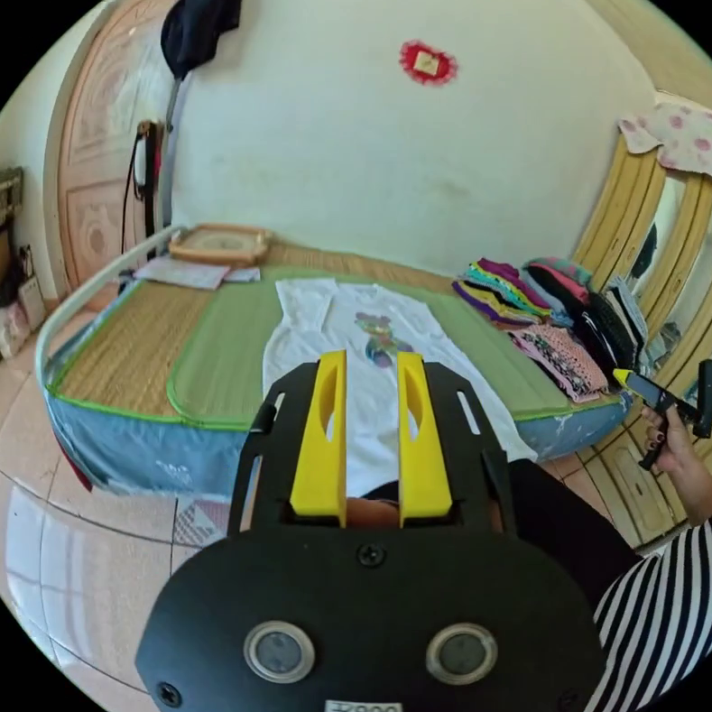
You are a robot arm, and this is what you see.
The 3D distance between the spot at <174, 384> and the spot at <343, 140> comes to 57 in.
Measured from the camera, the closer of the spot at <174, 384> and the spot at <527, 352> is the spot at <174, 384>.
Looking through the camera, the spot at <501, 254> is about 67 in away.
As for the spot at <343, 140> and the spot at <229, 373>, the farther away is the spot at <343, 140>.
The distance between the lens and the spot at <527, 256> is 68 in.
